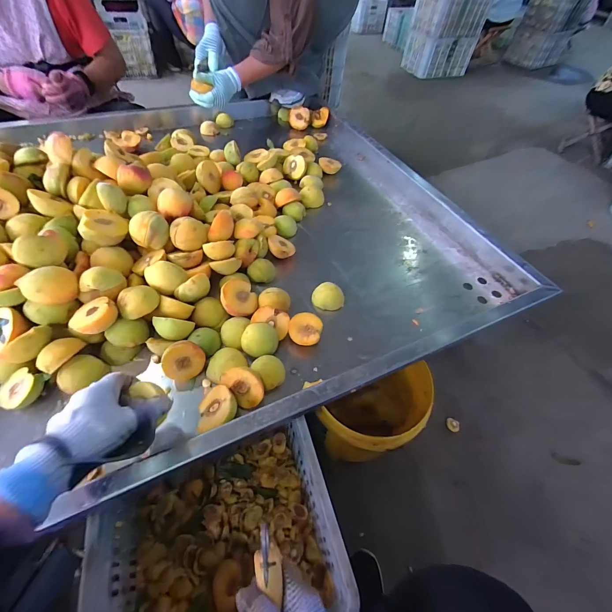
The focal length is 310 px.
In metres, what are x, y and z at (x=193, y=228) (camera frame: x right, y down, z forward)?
(-0.206, -0.141, 0.565)

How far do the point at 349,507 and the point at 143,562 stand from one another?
43.1 centimetres

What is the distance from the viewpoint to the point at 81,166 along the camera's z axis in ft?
1.974

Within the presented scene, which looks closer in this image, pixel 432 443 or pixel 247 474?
pixel 247 474

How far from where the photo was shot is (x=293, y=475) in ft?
2.200

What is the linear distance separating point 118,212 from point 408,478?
868 mm

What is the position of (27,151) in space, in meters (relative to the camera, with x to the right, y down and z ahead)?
(-0.542, -0.300, 0.602)

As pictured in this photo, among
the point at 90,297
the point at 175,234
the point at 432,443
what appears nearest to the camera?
the point at 90,297

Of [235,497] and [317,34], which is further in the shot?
[317,34]

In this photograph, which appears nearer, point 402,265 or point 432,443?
point 402,265

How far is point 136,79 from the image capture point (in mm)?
2211

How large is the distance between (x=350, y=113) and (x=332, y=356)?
2.426m

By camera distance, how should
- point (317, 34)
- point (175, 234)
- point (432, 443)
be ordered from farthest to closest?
point (317, 34), point (432, 443), point (175, 234)

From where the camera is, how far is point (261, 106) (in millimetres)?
1120

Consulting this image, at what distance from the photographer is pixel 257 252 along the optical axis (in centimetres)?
62.2

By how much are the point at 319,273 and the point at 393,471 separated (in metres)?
0.526

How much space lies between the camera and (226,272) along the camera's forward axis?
583 millimetres

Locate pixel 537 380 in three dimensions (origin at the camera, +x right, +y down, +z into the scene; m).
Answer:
(0.924, 0.297, 1.236)

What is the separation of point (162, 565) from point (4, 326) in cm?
48.5

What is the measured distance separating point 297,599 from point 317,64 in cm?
133.6

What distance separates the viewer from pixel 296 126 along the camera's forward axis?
3.450 ft

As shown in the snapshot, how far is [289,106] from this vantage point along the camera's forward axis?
1069 millimetres

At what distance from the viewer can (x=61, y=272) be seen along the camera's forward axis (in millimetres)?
472
